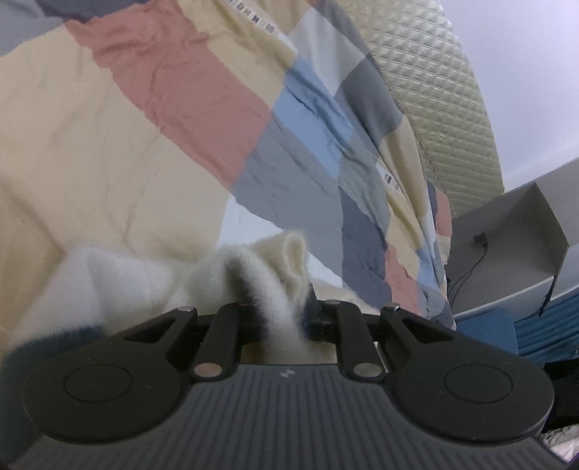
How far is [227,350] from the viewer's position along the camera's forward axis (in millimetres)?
69

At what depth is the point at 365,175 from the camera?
0.498 meters

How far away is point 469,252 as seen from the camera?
1.526 meters

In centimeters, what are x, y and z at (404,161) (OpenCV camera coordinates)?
(28.0, -15.8, 60.2)

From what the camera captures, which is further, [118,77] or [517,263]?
[517,263]

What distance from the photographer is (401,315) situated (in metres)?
0.091

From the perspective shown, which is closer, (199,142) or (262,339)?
(262,339)

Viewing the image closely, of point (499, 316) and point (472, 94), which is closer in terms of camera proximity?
point (472, 94)

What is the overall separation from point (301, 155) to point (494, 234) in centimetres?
175.0

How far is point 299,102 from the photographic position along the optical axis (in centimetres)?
44.2

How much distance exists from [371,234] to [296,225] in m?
0.223

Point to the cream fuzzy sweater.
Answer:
(127, 274)

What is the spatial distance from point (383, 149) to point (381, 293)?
35.2 cm

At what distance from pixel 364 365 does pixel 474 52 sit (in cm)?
126.2

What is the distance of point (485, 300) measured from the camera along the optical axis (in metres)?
1.306

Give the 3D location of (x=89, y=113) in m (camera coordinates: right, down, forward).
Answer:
(-0.140, -0.080, 0.138)

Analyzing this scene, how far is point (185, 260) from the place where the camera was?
6.66 inches

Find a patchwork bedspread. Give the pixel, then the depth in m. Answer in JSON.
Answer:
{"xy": [188, 119], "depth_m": 0.221}

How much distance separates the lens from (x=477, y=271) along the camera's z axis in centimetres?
143.8
